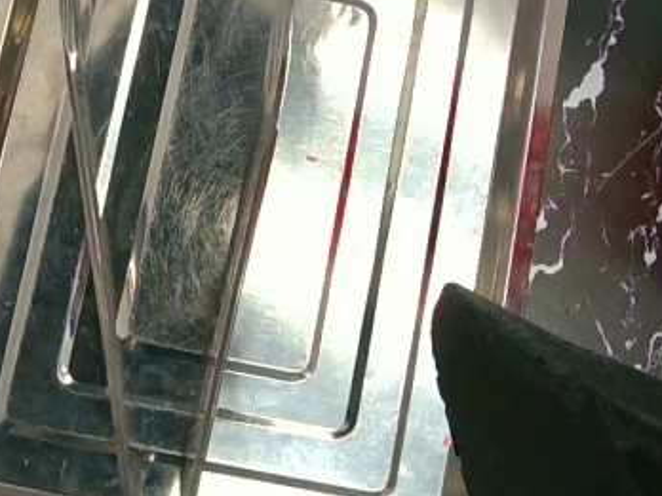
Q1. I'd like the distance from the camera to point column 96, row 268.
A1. approx. 29.9 centimetres

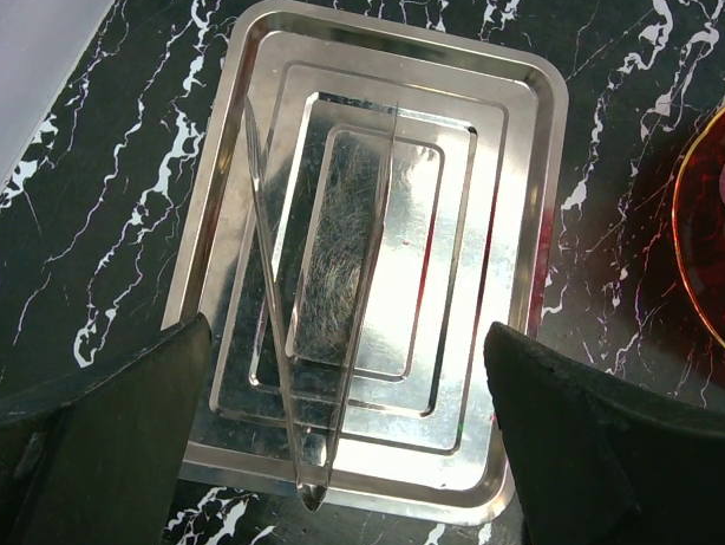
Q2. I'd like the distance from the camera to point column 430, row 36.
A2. approx. 35.5 centimetres

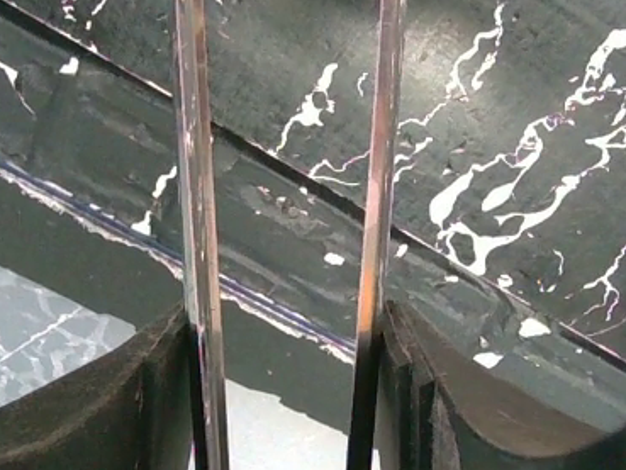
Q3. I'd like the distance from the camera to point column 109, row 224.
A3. approx. 28.7 centimetres

